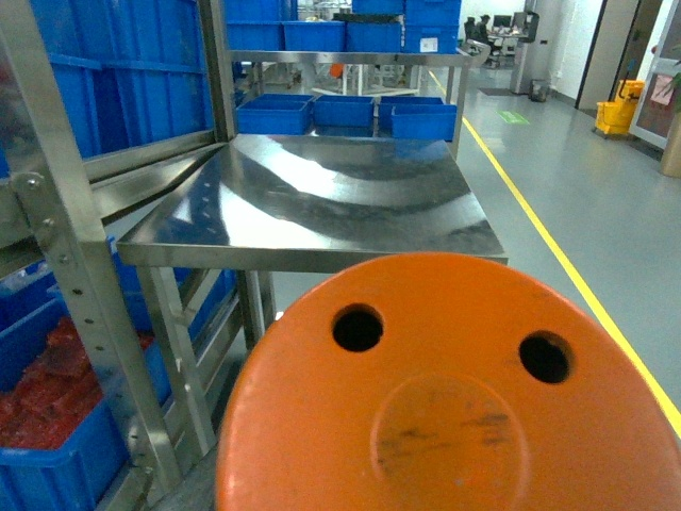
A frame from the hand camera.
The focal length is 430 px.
1. the camera and the point at <136, 423> less than 14 inches apart?
nope
2. What is the distance between the camera and the point at <486, 327>, in inches? A rough figure will do. Reply in plain English.
Around 3 inches.
3. Can you see whether the point at <514, 332> or the point at <284, 147> is farther from the camera? Reply in plain English.
The point at <284, 147> is farther.
4. From this vantage point, how far off is the point at <396, 362>, in inches? A rough figure will do. Reply in plain English.
3 inches, roughly.
5. Depth to the point at <90, 444>, please. Use inches. A rough figure will do. Reply in plain English.
I'd say 27 inches.
6. Report the point-to-point distance between the point at <396, 362> and the point at <284, 147>. Use inches. A rough figure will do. Reply in plain English.
roughly 40 inches
